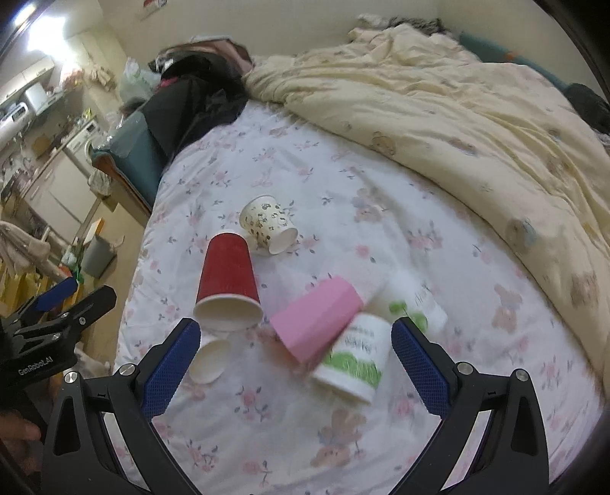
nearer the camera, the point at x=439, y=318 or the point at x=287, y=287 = the point at x=439, y=318
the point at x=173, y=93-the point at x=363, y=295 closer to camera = the point at x=363, y=295
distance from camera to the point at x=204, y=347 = 23.9 centimeters
